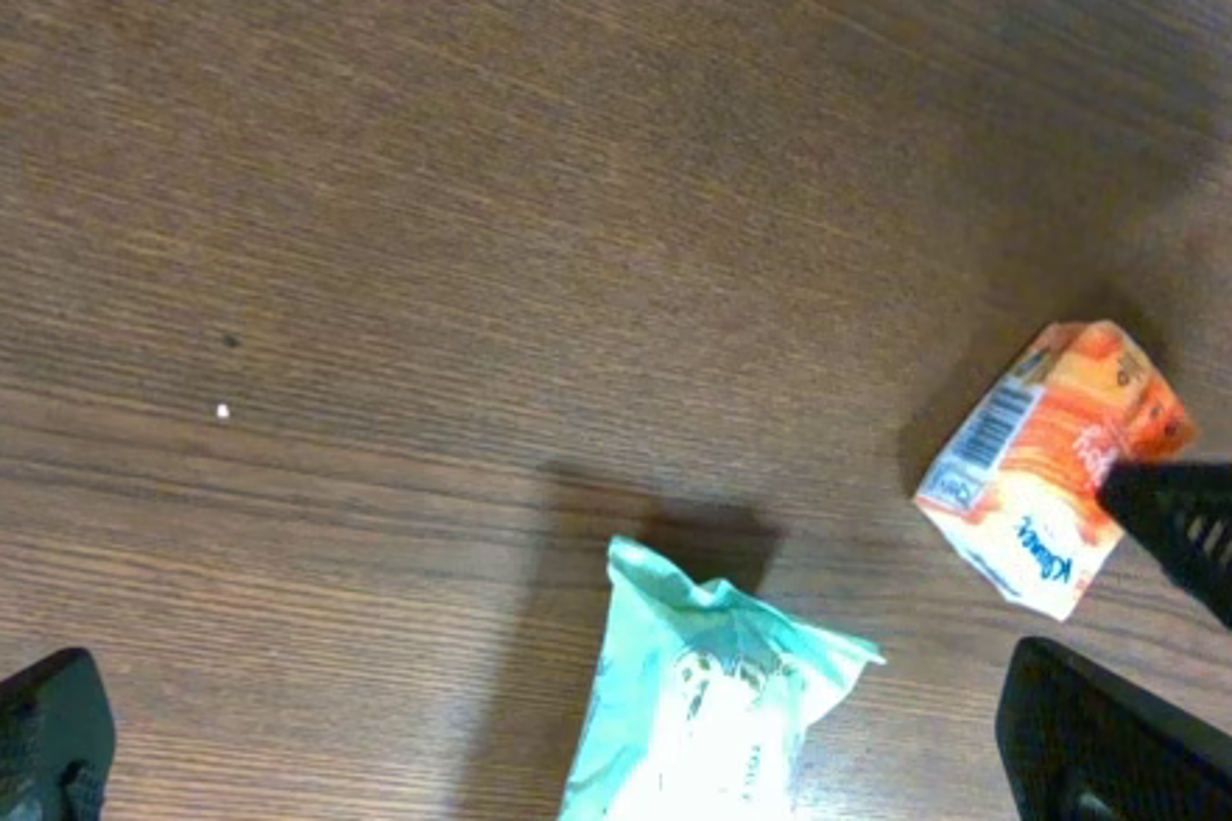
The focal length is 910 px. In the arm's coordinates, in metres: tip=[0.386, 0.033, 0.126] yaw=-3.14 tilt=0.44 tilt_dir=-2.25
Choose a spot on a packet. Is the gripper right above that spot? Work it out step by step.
Packet: at (1082, 411)
Spot straight below the gripper: (400, 446)
Offset right in the image ≈ 0.191 m
Offset up in the image ≈ 0.006 m
Image right, in the arm's axes = (cos(yaw), sin(yaw)) = (cos(-3.14), sin(-3.14)) = (-1.000, -0.002)
Image up, in the arm's axes = (-sin(yaw), cos(yaw)) = (0.002, -1.000)
Move = offset right × image right + offset up × image up = 0.191 × (-1.000, -0.002) + 0.006 × (0.002, -1.000) = (-0.191, -0.006) m
Target = tip + move = (0.386, 0.033) + (-0.191, -0.006) = (0.195, 0.027) m
Distance to move = √((-0.191)² + (-0.006)²) = 0.191 m
Lined up (within 0.02 m)? 0.191 ≥ 0.02, so no
